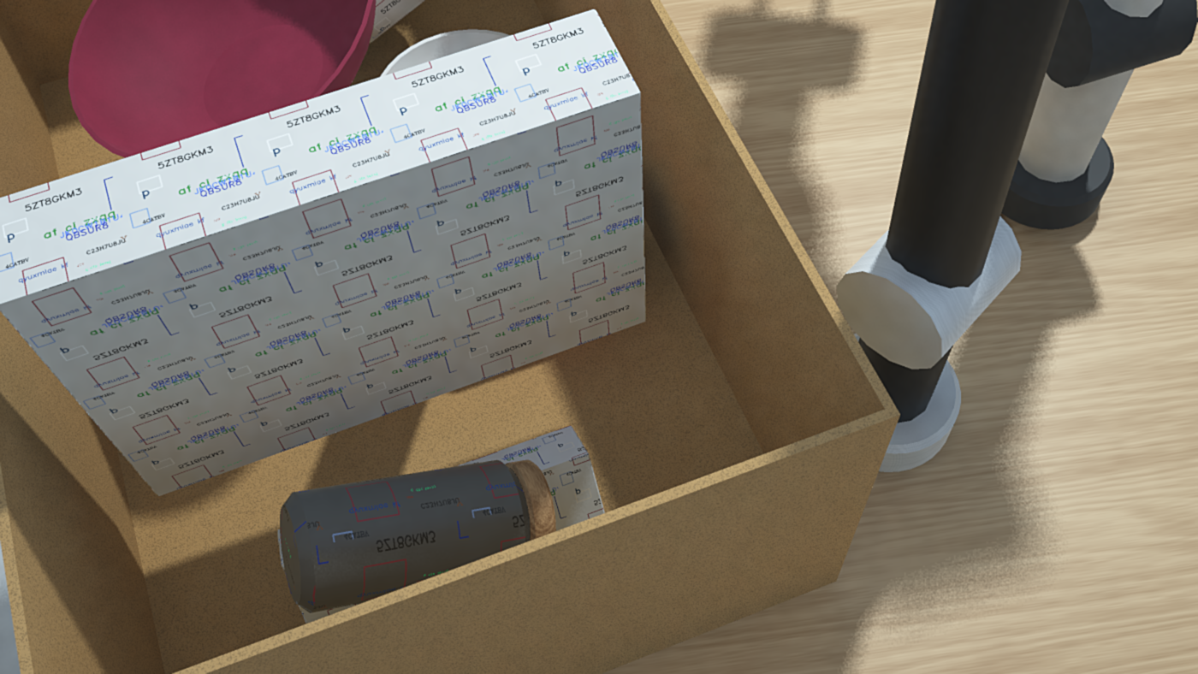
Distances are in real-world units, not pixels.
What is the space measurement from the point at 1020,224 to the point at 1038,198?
0.033 meters

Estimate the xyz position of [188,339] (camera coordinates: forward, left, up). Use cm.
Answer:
(59.6, 19.2, -0.1)

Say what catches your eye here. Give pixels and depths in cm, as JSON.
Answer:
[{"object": "box", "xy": [339, 253], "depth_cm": 58.6}]

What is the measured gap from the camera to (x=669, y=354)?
33.88 inches

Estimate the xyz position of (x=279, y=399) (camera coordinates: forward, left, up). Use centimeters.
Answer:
(66.5, 16.7, -3.2)

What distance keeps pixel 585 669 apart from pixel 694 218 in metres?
0.280

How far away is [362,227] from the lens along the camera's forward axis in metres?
0.577

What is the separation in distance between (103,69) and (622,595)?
446 millimetres

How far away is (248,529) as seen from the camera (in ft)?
2.633

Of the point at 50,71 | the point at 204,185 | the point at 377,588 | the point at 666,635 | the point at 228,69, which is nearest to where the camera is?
the point at 204,185

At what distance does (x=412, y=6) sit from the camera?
0.955 metres

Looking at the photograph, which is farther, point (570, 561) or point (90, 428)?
point (90, 428)

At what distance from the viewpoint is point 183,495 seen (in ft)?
2.677

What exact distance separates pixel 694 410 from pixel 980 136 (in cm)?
32.2

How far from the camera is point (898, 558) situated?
0.786 meters

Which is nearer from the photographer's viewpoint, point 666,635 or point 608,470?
point 666,635

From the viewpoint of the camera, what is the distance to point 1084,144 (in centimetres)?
85.5

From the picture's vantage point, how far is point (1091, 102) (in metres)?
0.817
